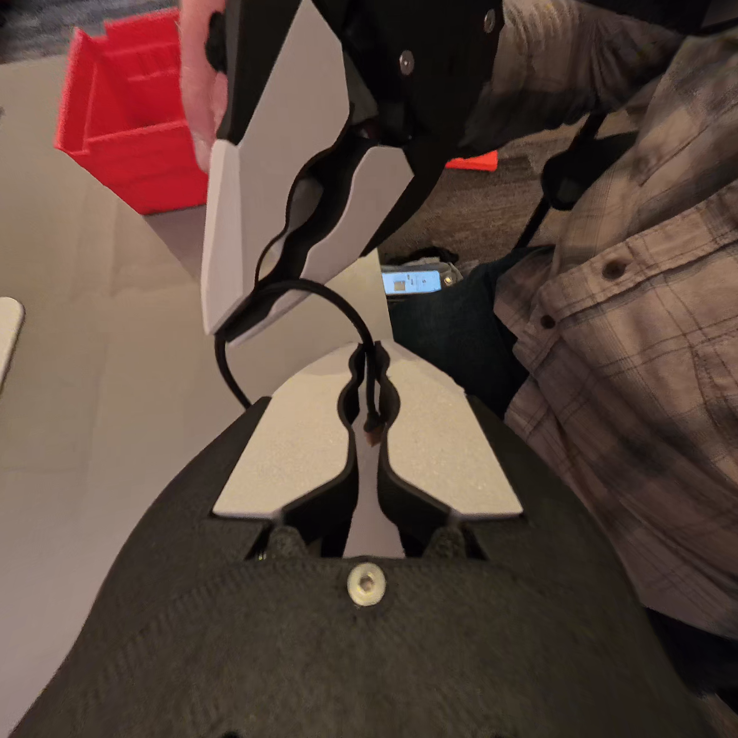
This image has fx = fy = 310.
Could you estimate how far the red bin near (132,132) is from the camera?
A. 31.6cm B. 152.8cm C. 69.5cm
A
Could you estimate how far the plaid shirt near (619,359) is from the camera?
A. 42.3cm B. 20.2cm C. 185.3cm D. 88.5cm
B
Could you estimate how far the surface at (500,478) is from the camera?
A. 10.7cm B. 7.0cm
B
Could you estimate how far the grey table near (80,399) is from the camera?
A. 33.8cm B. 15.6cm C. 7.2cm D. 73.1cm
A
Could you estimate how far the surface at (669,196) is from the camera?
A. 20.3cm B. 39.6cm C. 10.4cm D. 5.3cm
A
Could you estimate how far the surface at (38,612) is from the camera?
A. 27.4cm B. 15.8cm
A
